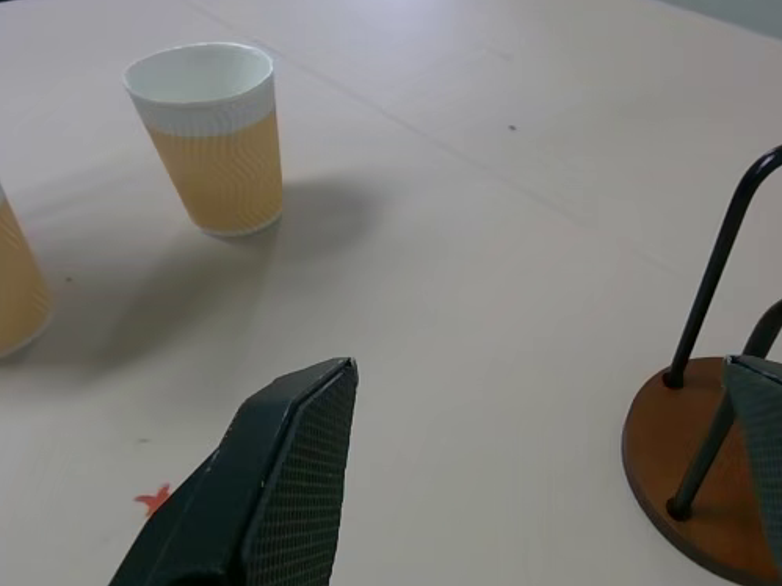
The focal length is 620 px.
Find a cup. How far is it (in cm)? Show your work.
Location: (223, 151)
Edges: (196, 43), (211, 232)
Size in the image = sqrt((211 - 196)**2 + (232 - 43)**2) = 190 px
Real size ~ 10.3 cm
Distance = focal length * real size / size in the image = 620 * 10.3 / 190 = 33.6 cm
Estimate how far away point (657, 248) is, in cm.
36.2
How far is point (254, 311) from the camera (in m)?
0.314
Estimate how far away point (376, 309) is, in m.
0.318
